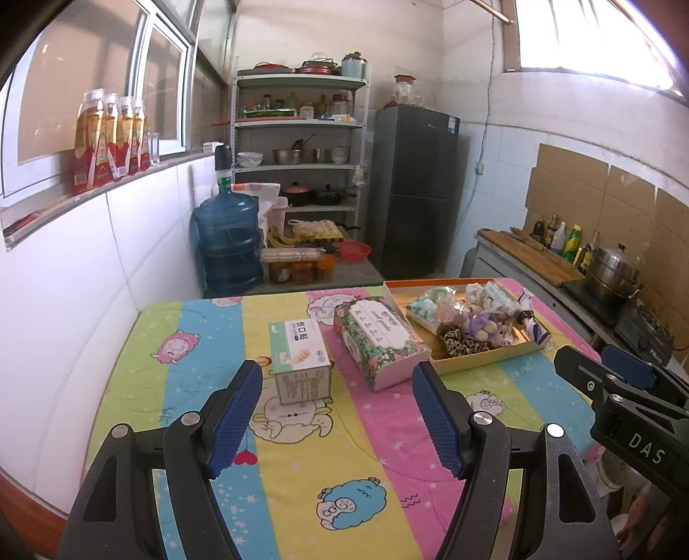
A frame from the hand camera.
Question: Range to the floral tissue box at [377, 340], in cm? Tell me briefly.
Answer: The floral tissue box at [377, 340] appears at a camera distance of 34.3 cm.

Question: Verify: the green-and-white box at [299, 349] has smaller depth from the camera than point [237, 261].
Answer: yes

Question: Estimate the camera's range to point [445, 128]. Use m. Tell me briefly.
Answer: Point [445, 128] appears at a camera distance of 1.633 m.

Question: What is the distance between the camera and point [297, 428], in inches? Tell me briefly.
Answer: From the viewpoint of this photo, point [297, 428] is 11.3 in away.

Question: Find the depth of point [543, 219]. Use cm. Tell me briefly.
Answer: The camera sees point [543, 219] at a depth of 129.0 cm.

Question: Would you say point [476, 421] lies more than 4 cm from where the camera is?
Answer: yes

